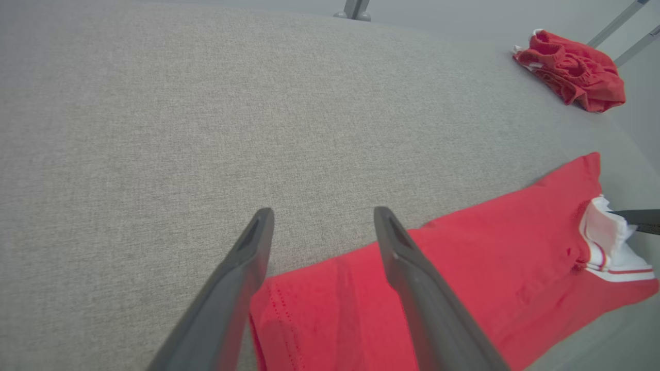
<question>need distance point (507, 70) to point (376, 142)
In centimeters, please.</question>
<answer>Approximately 33.4 centimeters.</answer>
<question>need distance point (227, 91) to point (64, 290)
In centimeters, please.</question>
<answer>Approximately 18.1 centimeters.</answer>
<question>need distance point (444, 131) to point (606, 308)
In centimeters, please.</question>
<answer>Approximately 22.7 centimeters.</answer>
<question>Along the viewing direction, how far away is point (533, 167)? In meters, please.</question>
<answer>Approximately 0.286 meters.</answer>
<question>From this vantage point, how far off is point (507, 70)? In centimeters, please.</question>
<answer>Approximately 41.1 centimeters.</answer>
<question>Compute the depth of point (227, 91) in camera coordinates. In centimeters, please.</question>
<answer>Approximately 23.1 centimeters.</answer>
